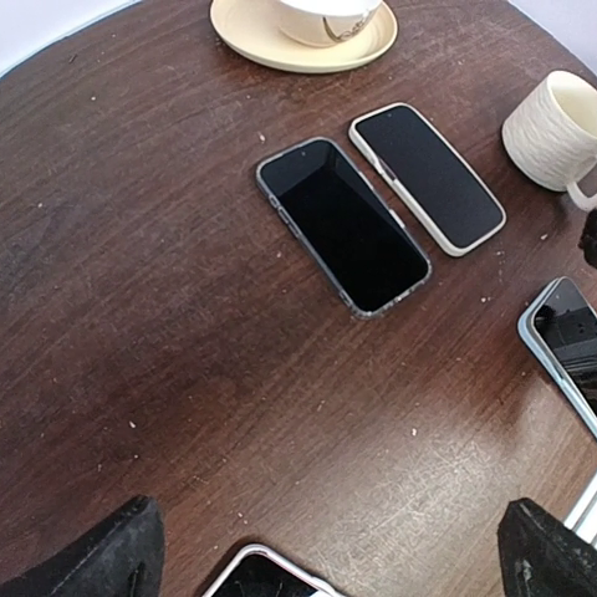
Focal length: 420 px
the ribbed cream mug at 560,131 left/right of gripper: right
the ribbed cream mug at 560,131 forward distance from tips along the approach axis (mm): 288
